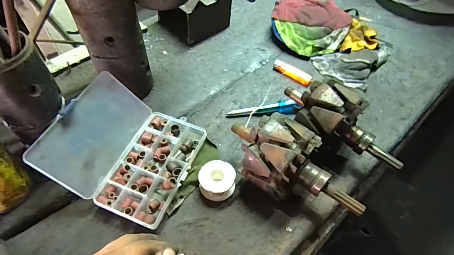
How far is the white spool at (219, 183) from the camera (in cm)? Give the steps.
Edges: (217, 159), (217, 202)
Actual size: about 6.3 cm
Apparent size = 202 - 159 = 43 px
Focal length: about 280 px
Distance from the camera = focal length * actual size / apparent size = 280 * 6.3 / 43 = 41.0 cm
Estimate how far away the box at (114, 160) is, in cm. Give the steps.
Edges: (59, 114), (180, 186)
Actual size: about 20.5 cm
Apparent size = sqrt((180 - 59)^2 + (186 - 114)^2) = 141 px
Distance from the camera = focal length * actual size / apparent size = 280 * 20.5 / 141 = 40.7 cm
